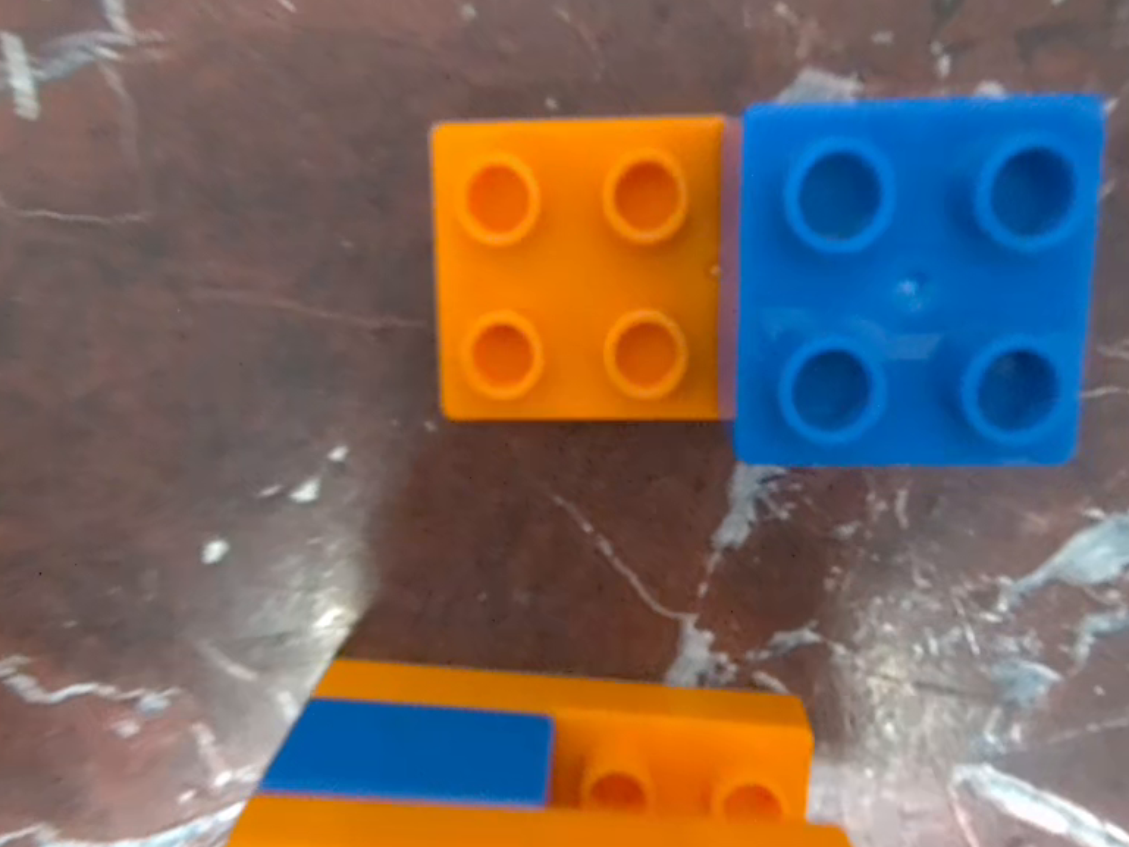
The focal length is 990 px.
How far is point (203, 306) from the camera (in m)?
0.13
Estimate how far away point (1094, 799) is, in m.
0.13
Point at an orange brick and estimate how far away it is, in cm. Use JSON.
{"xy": [573, 207], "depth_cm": 11.0}
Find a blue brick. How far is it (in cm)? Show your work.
Position in the image: (906, 213)
Edge pixels: (724, 280), (1091, 280)
Size in pixels = 1091 - 724 = 367 px
Actual size ~ 3.3 cm
Distance from the camera = focal length * actual size / size in pixels = 990 * 3.3 / 367 = 8.9 cm
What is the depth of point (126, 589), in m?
0.14
